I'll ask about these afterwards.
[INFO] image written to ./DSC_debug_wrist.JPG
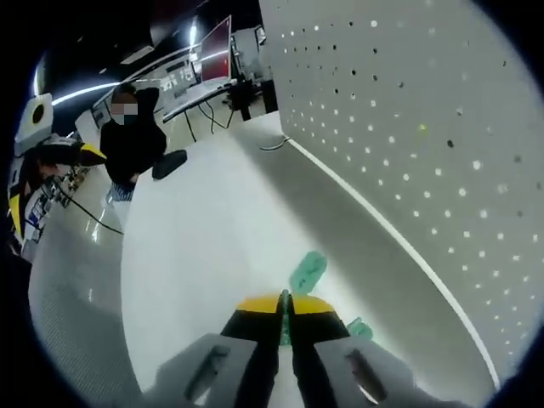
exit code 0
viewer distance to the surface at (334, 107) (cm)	17.8
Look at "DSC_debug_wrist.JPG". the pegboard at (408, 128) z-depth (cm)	10.8
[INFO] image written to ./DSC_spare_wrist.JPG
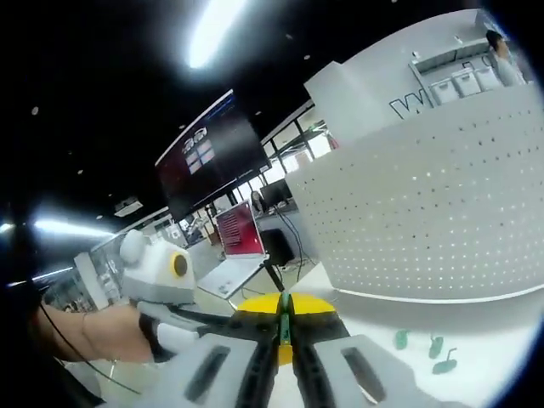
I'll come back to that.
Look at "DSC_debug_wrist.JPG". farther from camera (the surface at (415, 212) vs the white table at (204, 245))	white table at (204, 245)
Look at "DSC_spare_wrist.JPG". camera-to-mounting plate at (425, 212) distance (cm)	22.8
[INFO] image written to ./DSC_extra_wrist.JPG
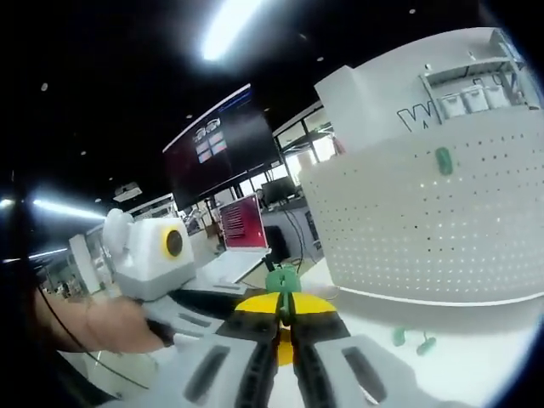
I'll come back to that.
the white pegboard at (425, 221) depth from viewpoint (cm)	25.3
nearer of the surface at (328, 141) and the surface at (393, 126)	surface at (393, 126)
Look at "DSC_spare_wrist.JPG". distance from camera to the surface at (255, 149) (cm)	58.5
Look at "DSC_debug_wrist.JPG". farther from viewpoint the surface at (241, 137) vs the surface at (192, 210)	surface at (241, 137)
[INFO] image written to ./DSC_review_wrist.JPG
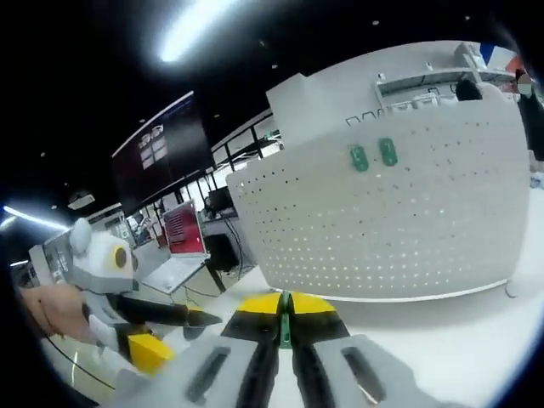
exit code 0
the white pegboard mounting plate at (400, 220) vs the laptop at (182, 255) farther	laptop
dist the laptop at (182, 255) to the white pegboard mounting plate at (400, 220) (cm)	88.1
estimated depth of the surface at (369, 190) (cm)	27.8
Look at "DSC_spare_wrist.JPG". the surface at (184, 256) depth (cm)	16.3
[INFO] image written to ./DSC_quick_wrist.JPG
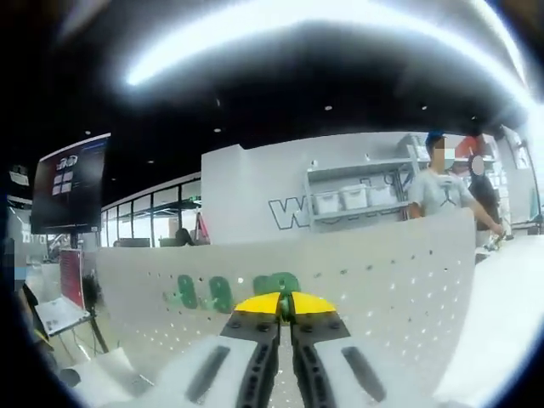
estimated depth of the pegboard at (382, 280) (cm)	14.8
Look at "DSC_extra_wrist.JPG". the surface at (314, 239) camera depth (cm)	262.4
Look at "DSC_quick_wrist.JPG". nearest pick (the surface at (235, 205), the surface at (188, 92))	surface at (188, 92)
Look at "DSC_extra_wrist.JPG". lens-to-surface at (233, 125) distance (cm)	62.0
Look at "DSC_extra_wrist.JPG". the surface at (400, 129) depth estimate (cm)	206.1
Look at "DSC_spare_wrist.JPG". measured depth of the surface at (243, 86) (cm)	219.0
